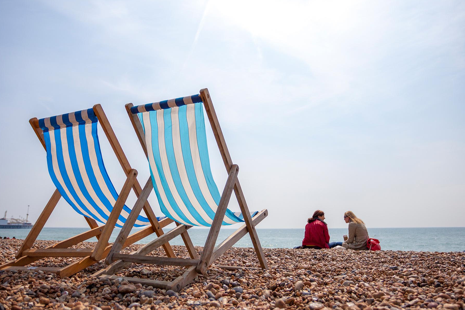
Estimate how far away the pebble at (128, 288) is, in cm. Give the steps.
Opposite edges: (118, 290), (136, 288)
Real size: about 14.3 cm
Apparent size = sqrt((136 - 118)^2 + (290 - 288)^2) = 18 px
Focal length: about 310 px
Depth = focal length * real size / apparent size = 310 * 14.3 / 18 = 246.3 cm
